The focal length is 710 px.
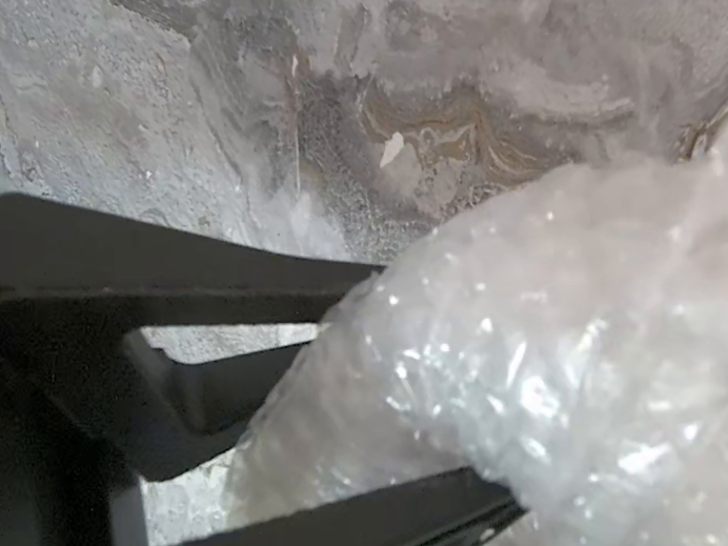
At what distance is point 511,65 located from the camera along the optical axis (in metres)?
0.21

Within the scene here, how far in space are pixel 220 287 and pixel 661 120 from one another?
0.12 m

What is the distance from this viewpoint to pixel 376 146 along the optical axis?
0.25m

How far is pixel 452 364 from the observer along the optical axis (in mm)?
95

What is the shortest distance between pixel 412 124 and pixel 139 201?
179 mm

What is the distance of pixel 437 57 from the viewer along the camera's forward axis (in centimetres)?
23.4

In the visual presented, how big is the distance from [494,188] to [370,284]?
0.358 ft

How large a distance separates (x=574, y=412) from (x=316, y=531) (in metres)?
0.04

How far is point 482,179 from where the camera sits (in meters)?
0.22

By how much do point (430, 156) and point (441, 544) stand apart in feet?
0.51

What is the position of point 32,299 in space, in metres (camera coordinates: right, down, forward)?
(-0.045, 0.004, 0.113)

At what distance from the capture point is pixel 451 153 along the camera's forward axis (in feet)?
0.75

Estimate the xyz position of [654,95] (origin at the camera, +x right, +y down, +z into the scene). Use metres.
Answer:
(0.076, -0.043, 0.176)

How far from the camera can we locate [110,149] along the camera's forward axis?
39.6 centimetres

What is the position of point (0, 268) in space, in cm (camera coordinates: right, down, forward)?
(-4.9, 0.0, 11.2)

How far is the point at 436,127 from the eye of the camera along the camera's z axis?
23.3 cm

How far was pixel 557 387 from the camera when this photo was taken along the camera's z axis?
0.09m
